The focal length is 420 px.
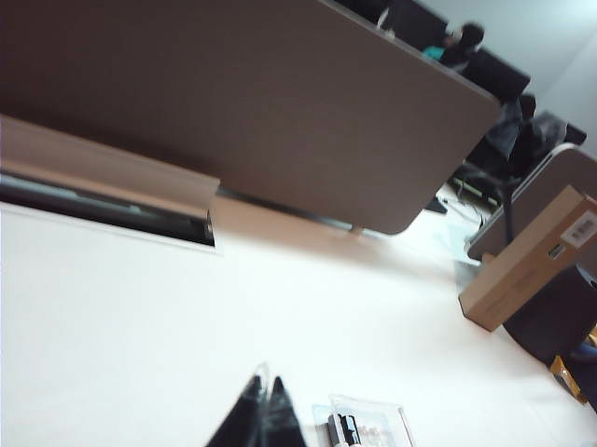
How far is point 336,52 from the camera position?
58.4 centimetres

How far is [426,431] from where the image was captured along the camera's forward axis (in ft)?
1.717

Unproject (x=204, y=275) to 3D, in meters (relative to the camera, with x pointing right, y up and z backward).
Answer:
(-0.131, -0.065, -0.546)

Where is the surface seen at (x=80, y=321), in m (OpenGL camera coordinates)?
(-0.218, -0.094, -0.411)

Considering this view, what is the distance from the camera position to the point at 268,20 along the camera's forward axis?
1.757 feet

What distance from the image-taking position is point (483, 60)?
2.068 metres

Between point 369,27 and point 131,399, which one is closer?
point 131,399

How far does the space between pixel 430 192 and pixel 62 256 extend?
0.623 metres

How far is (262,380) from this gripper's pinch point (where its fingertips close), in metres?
0.392

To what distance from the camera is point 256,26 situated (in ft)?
1.760

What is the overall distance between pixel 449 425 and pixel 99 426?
0.421 metres

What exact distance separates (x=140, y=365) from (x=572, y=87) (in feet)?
16.796

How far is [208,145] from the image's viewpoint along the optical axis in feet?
2.074

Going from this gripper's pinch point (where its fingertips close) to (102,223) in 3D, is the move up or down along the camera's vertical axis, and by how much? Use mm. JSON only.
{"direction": "up", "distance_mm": 39}

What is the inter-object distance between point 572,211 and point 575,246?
0.064 metres

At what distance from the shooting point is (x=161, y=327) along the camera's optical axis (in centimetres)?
45.1

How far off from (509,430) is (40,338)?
0.605 metres

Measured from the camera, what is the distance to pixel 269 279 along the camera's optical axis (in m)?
0.603

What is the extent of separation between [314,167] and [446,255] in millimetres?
466

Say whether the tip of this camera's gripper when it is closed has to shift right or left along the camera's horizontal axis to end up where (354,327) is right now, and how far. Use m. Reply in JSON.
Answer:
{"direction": "right", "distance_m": 0.078}

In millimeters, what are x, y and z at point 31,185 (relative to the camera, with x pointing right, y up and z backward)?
(-337, 48, -521)

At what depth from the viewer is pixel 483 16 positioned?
406.4cm

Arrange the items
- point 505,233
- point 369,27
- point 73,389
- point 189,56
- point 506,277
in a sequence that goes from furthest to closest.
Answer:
point 505,233
point 506,277
point 369,27
point 189,56
point 73,389

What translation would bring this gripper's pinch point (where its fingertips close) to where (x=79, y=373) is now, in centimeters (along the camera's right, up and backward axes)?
(-18.9, -9.3, -27.7)

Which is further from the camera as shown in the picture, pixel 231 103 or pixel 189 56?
pixel 231 103

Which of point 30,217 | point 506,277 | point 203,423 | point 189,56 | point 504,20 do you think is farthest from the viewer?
point 504,20

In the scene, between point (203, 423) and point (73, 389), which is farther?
point (203, 423)
